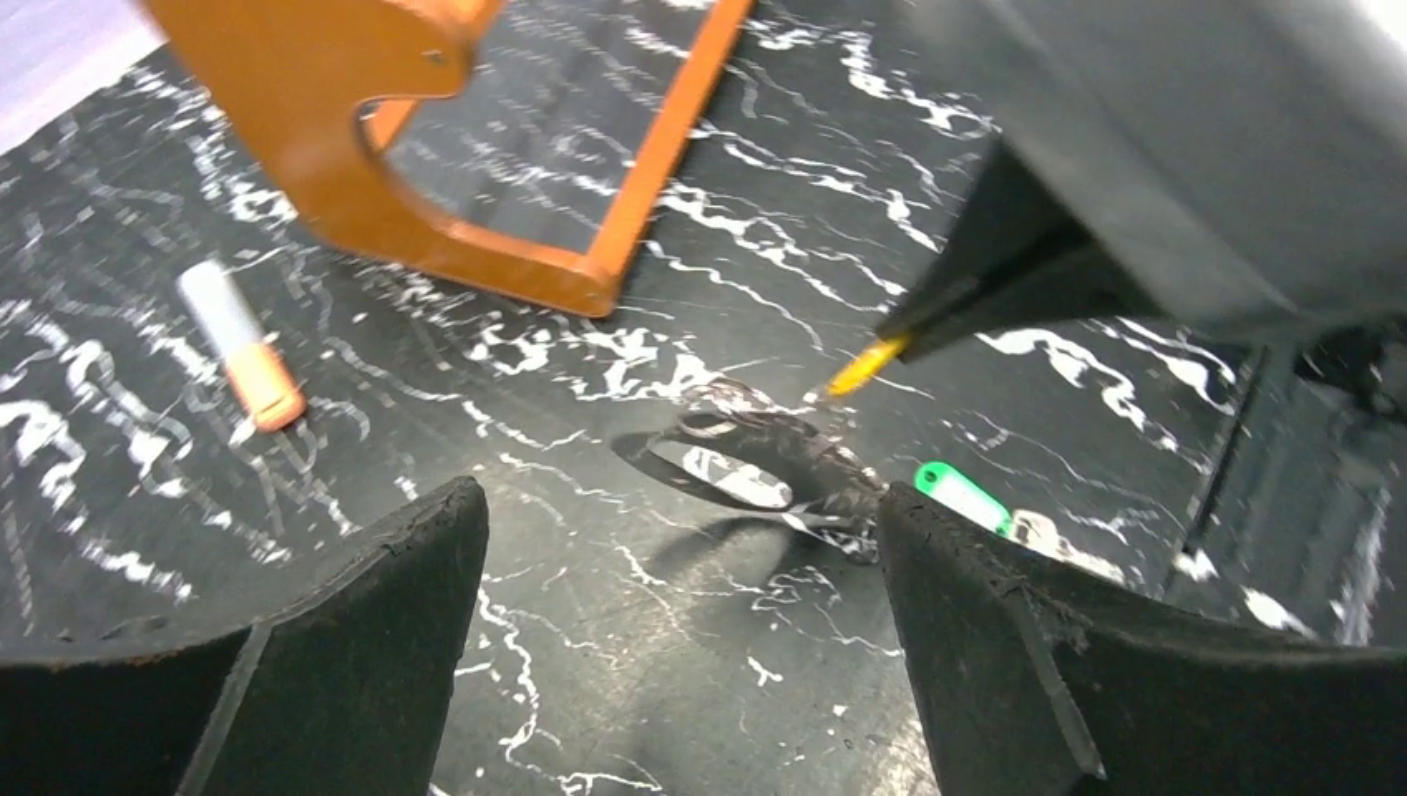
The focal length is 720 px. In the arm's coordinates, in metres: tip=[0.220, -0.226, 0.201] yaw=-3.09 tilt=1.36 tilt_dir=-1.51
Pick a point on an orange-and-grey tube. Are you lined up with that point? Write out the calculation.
Orange-and-grey tube: pixel (271, 397)
Spot straight below the gripper: (686, 641)
Error right in the image ≈ -0.207 m
Error up in the image ≈ 0.113 m
Image right, in the arm's axes = (cos(yaw), sin(yaw)) = (cos(-3.09), sin(-3.09)) = (-0.999, -0.052)
Image up, in the arm's axes = (-sin(yaw), cos(yaw)) = (0.052, -0.999)
Move = error right · image right + error up · image up = -0.207 · (-0.999, -0.052) + 0.113 · (0.052, -0.999) = (0.213, -0.102) m
New position = tip + move = (0.220, -0.226) + (0.213, -0.102) = (0.433, -0.328) m
Length of the move = √(0.213² + (-0.102)²) = 0.236 m
Lined up (within 0.02 m)? 0.236 ≥ 0.02, so no
